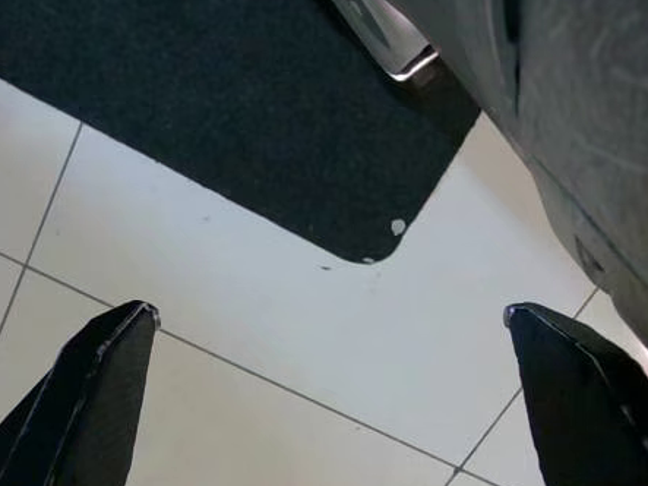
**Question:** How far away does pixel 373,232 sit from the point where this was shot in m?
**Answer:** 0.683m

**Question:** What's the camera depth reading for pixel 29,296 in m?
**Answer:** 0.682m

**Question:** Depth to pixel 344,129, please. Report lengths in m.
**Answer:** 0.637m

